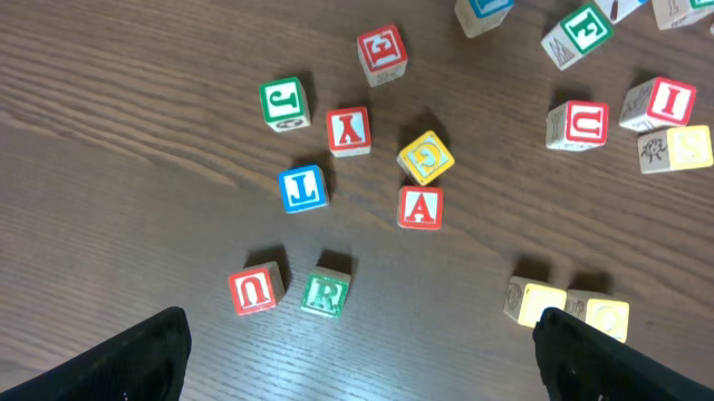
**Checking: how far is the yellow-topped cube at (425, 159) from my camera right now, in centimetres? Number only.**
26.1

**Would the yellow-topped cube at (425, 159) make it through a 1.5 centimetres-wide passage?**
No.

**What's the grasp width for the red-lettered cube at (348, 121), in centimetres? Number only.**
3.0

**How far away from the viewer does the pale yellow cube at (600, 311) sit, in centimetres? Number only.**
25.5

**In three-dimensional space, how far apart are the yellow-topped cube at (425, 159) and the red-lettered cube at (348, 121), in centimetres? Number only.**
6.2

